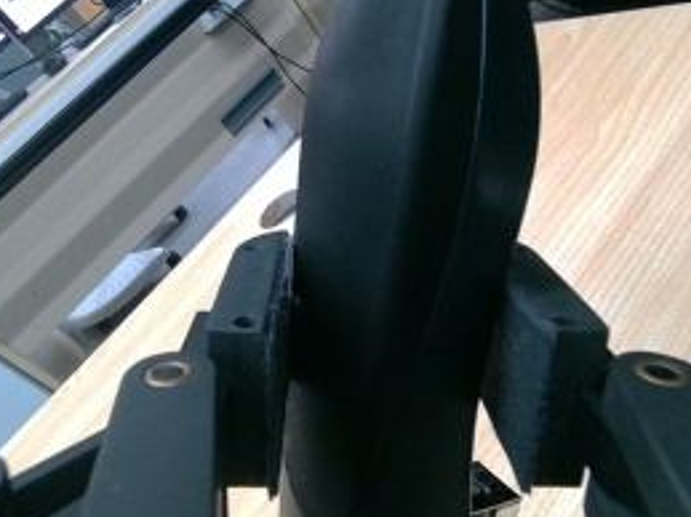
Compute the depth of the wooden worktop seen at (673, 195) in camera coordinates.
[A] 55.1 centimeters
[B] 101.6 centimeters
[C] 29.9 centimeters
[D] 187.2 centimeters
[C]

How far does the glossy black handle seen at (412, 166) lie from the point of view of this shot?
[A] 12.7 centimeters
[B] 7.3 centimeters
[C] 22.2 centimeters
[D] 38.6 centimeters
[B]

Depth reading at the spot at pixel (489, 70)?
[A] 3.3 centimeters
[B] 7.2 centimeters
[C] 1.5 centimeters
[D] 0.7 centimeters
[B]

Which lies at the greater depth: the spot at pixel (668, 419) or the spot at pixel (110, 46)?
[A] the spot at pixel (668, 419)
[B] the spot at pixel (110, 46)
[B]

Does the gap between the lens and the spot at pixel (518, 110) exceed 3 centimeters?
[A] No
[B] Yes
[B]

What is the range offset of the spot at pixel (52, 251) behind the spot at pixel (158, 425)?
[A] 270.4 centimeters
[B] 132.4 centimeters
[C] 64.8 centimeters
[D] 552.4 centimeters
[B]

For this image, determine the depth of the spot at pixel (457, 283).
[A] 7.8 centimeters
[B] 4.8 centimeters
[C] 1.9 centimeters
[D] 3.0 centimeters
[A]

